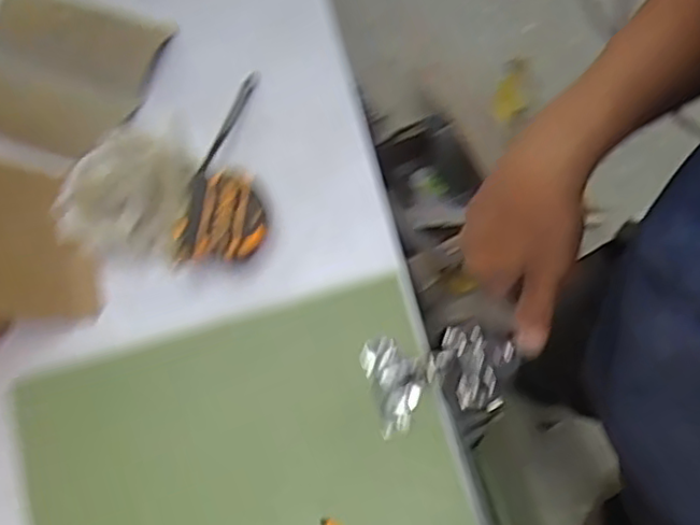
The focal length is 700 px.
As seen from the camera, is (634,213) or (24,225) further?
(634,213)

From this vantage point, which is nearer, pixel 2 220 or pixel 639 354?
pixel 639 354

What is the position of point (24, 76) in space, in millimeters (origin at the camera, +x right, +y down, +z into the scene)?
(-250, -142, 555)

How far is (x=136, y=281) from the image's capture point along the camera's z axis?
20.62 inches

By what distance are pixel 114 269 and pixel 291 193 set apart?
14.1cm

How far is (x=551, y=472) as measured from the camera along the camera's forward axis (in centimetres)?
132.8

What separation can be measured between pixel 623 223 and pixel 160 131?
44.9 centimetres

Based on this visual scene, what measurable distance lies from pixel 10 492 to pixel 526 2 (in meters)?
1.480

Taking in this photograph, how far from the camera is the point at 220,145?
53.9cm

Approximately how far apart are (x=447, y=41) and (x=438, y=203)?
41.6 cm

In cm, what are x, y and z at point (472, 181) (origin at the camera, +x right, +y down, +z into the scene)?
(24.3, -16.1, 138.3)

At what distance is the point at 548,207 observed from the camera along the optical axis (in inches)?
16.83

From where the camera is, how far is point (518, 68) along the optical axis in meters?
1.403

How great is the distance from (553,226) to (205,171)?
9.96 inches

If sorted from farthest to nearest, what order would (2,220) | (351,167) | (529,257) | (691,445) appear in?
(351,167) → (2,220) → (529,257) → (691,445)

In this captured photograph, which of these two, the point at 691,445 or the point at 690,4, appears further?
the point at 690,4

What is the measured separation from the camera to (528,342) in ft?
1.583

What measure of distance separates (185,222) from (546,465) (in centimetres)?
104.8

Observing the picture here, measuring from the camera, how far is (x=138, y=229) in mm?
516

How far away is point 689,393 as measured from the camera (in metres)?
0.345

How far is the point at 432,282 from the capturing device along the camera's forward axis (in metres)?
1.279

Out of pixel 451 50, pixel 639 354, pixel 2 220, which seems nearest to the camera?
pixel 639 354

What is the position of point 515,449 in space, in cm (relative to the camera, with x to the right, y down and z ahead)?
(31.5, 35.5, 132.5)
